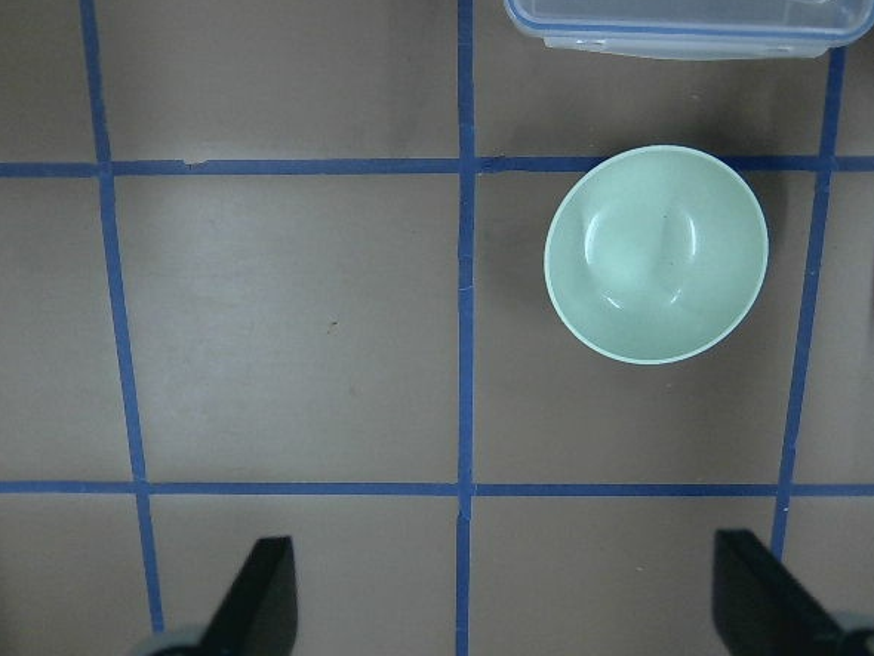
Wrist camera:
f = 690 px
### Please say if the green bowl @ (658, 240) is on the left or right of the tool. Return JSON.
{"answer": "right"}

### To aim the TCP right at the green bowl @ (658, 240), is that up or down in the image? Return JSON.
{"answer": "up"}

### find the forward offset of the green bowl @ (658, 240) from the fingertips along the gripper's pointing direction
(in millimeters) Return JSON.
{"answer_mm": 318}

